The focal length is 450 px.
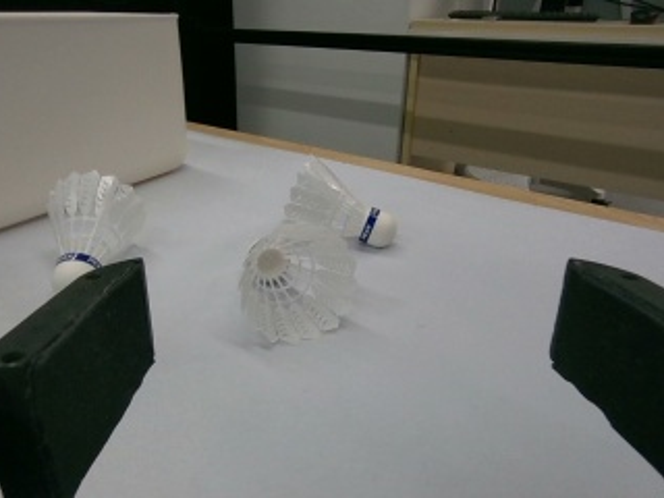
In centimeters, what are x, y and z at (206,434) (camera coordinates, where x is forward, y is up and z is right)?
(18.0, -7.5, -5.1)

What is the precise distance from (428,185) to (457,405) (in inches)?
10.91

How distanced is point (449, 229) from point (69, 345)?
322 mm

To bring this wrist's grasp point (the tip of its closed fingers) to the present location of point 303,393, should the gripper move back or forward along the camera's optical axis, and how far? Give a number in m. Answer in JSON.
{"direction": "forward", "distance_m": 0.090}

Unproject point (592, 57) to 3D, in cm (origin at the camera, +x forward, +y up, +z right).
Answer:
(90.4, 37.7, 51.0)

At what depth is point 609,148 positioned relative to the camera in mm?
1234

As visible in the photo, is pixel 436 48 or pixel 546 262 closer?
pixel 546 262

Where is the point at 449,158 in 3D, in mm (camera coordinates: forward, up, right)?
(1493, 295, 381)

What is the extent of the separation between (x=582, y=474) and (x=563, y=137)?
130.1cm

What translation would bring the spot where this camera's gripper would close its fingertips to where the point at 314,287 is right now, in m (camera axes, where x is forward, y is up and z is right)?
(0.134, -0.015, -0.013)

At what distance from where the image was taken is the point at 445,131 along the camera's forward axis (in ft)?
4.788

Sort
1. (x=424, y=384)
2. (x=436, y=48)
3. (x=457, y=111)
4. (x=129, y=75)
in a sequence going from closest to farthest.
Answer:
(x=424, y=384) → (x=129, y=75) → (x=436, y=48) → (x=457, y=111)

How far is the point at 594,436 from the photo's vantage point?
18.7 cm

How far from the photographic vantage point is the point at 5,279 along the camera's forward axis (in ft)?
0.905

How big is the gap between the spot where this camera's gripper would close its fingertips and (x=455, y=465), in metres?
0.106

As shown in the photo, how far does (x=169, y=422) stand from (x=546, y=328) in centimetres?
19.7

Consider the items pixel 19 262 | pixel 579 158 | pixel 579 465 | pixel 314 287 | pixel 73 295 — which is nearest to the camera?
pixel 73 295

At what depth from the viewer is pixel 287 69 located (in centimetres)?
166.6

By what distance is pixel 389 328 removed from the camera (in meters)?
0.246

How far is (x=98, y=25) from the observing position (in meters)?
0.340

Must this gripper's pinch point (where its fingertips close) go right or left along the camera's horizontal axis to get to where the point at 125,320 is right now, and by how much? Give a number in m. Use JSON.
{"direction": "left", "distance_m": 0.042}

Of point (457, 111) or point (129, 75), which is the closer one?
point (129, 75)

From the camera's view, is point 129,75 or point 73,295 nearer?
point 73,295

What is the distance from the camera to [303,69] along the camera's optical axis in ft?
5.344

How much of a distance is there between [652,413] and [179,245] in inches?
11.81

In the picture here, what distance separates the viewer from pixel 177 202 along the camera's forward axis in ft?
1.292
